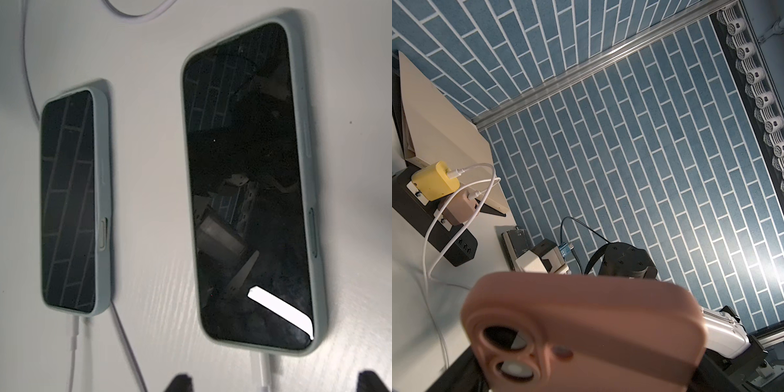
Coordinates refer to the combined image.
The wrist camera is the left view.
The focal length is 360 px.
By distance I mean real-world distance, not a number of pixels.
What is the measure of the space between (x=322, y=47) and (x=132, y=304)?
0.631ft

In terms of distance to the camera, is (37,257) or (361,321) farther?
(37,257)

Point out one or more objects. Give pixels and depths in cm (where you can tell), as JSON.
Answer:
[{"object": "dark phone", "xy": [247, 183], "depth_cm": 17.9}, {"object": "cable", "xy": [264, 377]}]

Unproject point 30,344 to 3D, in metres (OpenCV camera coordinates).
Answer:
(-0.138, 0.119, 0.349)

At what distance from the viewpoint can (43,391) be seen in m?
0.34

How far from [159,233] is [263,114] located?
10.3 centimetres

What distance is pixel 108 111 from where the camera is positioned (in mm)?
273

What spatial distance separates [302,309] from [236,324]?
0.04 meters

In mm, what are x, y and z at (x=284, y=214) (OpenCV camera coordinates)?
(43, 8, 165)

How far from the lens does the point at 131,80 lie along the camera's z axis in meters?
0.25

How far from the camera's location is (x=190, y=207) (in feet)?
0.67

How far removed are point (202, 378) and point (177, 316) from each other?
36 mm

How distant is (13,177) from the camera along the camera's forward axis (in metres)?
0.37

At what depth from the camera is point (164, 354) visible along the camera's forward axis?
234 mm

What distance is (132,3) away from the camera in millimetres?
252

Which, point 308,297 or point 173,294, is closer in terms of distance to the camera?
point 308,297

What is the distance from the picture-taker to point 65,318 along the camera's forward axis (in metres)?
0.31

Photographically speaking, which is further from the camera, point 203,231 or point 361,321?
point 203,231
